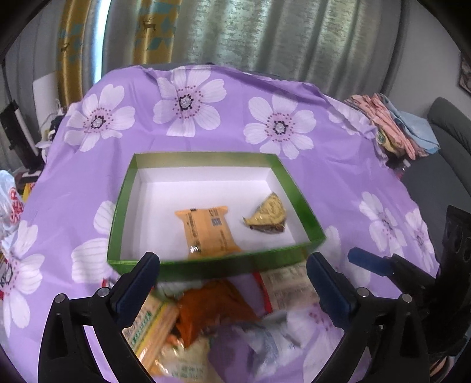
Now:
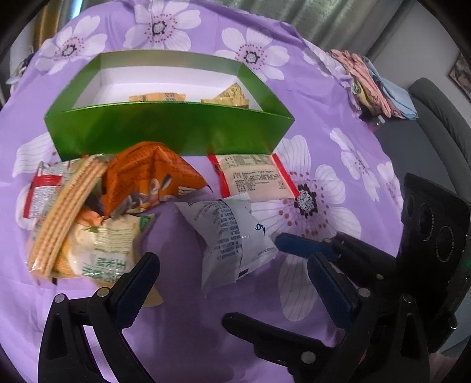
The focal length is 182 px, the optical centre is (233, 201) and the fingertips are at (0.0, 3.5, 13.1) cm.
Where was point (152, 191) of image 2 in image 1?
[215, 321]
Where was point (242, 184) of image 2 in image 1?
[282, 302]
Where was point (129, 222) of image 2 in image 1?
[202, 343]
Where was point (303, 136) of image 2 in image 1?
[334, 227]
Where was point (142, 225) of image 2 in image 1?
[211, 344]
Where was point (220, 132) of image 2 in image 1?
[264, 258]
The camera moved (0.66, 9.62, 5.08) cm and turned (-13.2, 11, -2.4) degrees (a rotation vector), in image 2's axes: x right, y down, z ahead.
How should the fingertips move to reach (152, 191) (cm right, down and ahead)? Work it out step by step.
Same point in image 1: (215, 321)
Lens distortion: too large to triangulate
Depth: about 13.2 cm
Right of the camera: about -6.4 cm
Down from the camera: about -0.8 cm
Offset = (right, down, depth) - fingertips = (-6.4, -0.8, 13.2) - (0.0, 3.5, 13.1) = (-6.4, -4.3, 0.1) cm
Is that point where the fingertips would close? no
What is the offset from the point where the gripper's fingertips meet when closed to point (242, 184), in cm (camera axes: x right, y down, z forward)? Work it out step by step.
Same point in image 1: (282, 302)
Lens distortion: too large to triangulate
Depth: about 18.6 cm
Right of the camera = (x - centre x) * depth / focal length = (242 - 233) * 18.6 / 182 = 0.9 cm
Down from the camera = (y - centre y) * depth / focal length = (184 - 201) * 18.6 / 182 = -1.7 cm
Offset = (right, down, depth) - fingertips = (0.9, -1.7, 18.6) - (0.0, 3.5, 13.1) = (0.9, -5.2, 5.5) cm
Is that point where the fingertips would close? no
